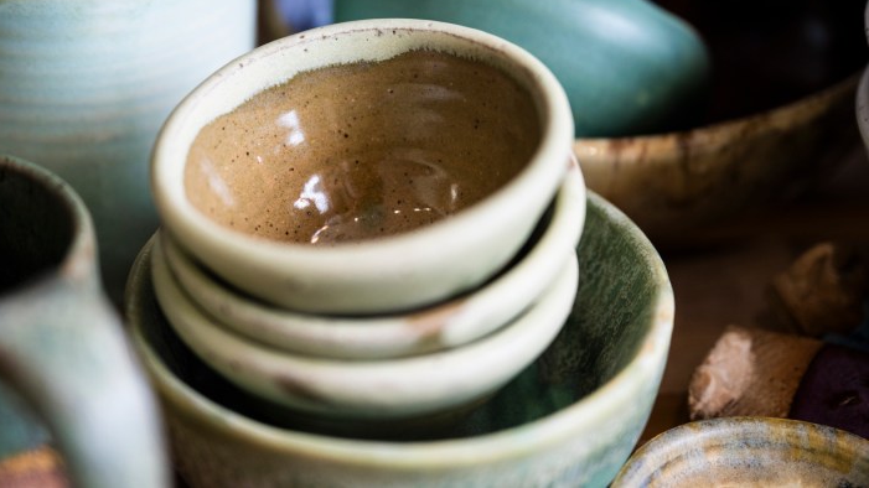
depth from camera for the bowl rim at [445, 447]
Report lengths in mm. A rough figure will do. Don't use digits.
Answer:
Three hundred twenty-four millimetres.
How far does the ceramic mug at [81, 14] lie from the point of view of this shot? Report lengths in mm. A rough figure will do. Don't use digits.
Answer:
Four hundred seven millimetres.
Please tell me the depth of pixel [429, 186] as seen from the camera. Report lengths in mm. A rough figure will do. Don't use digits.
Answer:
Four hundred ten millimetres.
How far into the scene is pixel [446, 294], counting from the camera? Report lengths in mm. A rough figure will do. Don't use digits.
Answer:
Three hundred thirty-six millimetres.
